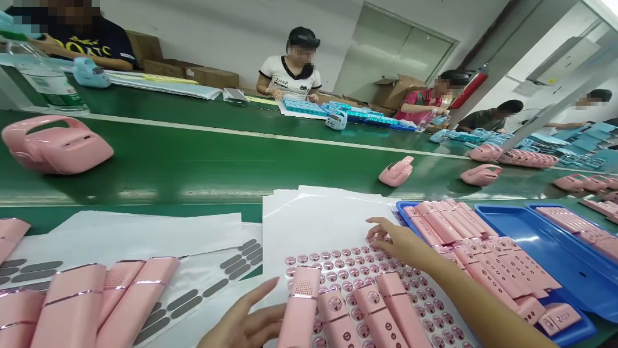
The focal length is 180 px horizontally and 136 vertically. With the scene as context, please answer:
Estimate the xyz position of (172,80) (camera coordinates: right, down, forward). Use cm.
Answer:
(-71.6, -65.2, 101.0)

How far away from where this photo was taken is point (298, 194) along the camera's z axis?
0.44m

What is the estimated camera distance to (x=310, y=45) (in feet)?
3.50

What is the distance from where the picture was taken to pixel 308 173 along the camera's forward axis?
5.499 feet

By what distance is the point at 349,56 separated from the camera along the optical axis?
8.545 feet

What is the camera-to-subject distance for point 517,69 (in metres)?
2.21

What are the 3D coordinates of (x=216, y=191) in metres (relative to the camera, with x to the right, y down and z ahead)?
(-0.197, 0.050, 0.409)

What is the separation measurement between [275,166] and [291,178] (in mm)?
217

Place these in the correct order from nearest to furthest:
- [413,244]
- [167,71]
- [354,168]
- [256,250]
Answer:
[413,244] → [256,250] → [354,168] → [167,71]

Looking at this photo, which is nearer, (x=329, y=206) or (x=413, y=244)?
(x=413, y=244)

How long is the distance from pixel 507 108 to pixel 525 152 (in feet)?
3.80

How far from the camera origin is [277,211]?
38.0cm

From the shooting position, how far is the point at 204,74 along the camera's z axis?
2058 mm

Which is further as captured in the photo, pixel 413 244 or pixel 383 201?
pixel 383 201

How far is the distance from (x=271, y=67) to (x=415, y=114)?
52.55 inches

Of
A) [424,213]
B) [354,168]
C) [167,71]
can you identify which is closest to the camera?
[424,213]

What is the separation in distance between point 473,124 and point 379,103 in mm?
1496

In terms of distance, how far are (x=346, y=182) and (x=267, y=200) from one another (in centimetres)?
138.0

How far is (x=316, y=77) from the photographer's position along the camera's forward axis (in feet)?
4.43

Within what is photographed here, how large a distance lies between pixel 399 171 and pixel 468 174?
41.7 centimetres

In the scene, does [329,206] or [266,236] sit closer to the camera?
[266,236]

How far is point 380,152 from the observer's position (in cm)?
144.7

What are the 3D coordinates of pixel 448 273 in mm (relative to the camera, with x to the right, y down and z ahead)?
(193, 182, 234)
